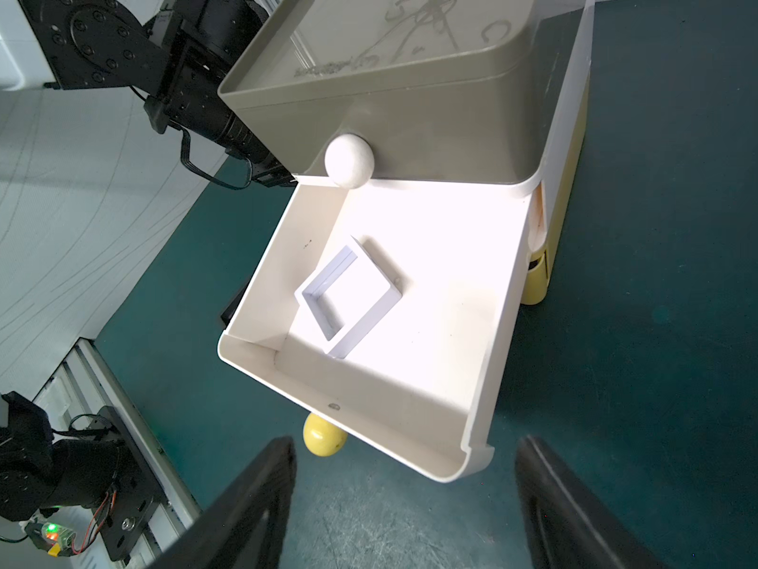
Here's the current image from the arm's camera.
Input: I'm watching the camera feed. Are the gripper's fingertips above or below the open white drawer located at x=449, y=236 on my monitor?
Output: In the picture, the gripper's fingertips are below the open white drawer located at x=449, y=236.
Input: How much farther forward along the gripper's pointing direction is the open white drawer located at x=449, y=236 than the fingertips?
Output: Estimated 0.172 m.
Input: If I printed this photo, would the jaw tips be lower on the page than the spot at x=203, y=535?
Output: No.
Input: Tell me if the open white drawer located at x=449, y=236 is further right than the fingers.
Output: Yes.
